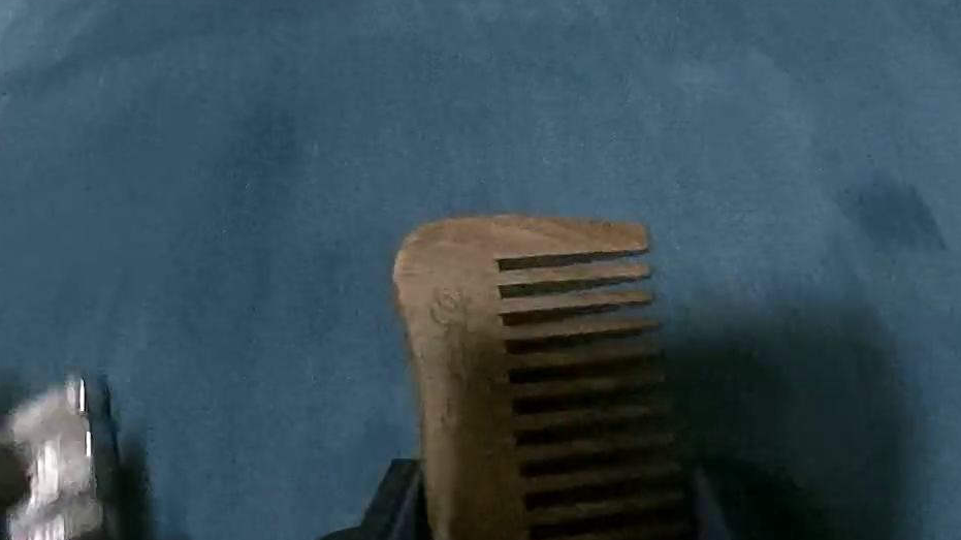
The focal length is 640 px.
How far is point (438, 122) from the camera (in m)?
0.151
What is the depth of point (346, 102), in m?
0.158
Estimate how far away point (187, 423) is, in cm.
14.0
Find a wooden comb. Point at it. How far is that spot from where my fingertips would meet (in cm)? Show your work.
Where the fingertips would meet: at (554, 506), depth: about 12.9 cm
Wooden comb: at (550, 447), depth: about 11.0 cm
Forward = object depth - fingertip depth = 11.0 - 12.9 = -1.9 cm
Right of the fingertips: about -0.1 cm
Down from the fingertips: about -1.6 cm
Straight-line distance = sqrt(forward^2 + right^2 + down^2) = sqrt((-1.9)^2 + (-0.1)^2 + (-1.6)^2) = 2.5 cm
